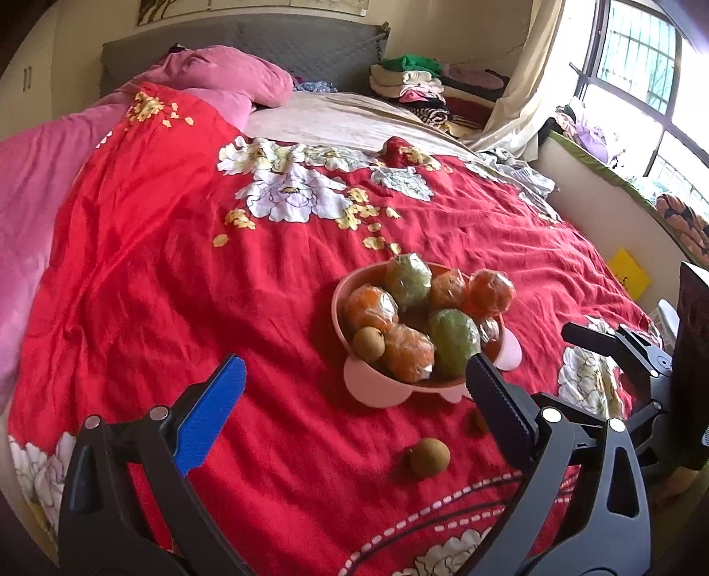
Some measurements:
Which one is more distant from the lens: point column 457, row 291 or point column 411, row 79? Point column 411, row 79.
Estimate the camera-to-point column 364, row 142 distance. About 61.8 centimeters.
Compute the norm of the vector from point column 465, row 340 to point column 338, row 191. About 26.2 centimeters.
